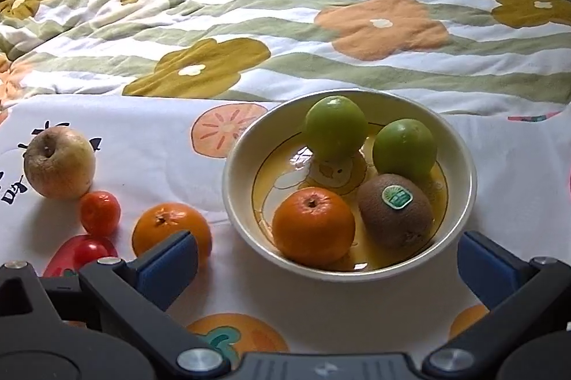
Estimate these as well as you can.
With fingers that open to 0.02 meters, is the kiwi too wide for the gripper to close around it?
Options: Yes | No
Yes
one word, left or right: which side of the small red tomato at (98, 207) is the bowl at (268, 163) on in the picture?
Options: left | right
right
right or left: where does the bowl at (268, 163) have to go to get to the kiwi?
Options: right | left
right
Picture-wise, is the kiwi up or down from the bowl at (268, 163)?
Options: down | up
down
